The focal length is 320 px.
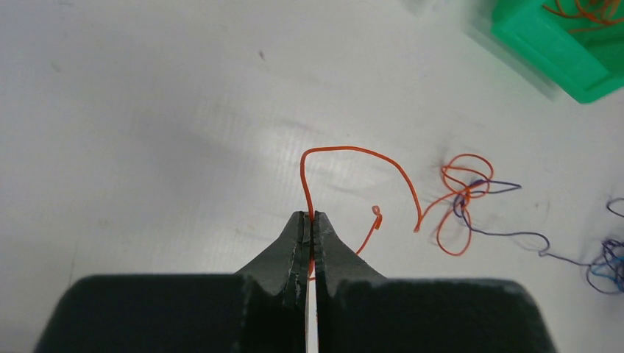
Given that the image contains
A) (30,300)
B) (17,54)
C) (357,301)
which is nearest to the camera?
(357,301)

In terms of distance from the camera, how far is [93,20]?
0.208 meters

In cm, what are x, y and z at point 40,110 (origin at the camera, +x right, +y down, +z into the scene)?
(-18.3, -4.6, 21.0)

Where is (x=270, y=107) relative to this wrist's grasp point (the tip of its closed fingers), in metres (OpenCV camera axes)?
(-0.031, -0.073, 0.094)

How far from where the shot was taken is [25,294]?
0.228 meters

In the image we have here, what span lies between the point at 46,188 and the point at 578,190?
0.486 metres

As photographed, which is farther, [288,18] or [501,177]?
[501,177]

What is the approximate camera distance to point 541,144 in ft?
1.019

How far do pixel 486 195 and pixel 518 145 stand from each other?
59mm

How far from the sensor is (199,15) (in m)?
0.221

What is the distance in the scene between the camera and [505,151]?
0.991ft

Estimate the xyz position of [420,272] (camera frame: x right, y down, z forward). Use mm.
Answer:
(104, 91, 304)

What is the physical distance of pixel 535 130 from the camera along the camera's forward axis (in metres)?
0.306

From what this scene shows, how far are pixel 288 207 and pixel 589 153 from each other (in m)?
0.326

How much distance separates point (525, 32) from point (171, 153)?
0.930 ft

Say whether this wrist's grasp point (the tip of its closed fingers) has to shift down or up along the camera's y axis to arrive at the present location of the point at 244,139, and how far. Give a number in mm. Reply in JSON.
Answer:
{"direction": "up", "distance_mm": 48}

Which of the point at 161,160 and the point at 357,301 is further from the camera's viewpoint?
the point at 161,160

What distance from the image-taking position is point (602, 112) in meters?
0.322

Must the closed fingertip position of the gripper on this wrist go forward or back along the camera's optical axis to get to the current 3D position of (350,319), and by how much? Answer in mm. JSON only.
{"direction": "back", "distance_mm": 119}

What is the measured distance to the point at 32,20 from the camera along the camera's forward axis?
0.201 m

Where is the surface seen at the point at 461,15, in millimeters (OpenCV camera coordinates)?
(127, -140, 266)

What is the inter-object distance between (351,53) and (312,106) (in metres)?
0.052

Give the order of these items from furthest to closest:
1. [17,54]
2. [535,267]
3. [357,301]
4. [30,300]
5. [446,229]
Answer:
1. [535,267]
2. [446,229]
3. [30,300]
4. [17,54]
5. [357,301]

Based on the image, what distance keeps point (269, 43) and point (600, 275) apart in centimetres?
45.1

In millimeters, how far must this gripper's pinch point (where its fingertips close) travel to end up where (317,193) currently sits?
115

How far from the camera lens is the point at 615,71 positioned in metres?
0.251
